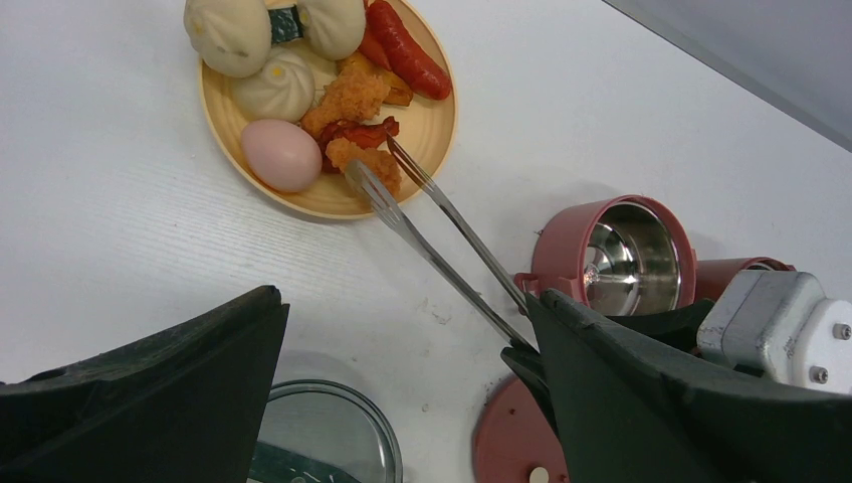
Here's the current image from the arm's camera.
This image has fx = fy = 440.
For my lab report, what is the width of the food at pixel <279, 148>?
About 5.9 centimeters.
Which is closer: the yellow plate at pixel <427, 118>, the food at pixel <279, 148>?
The food.
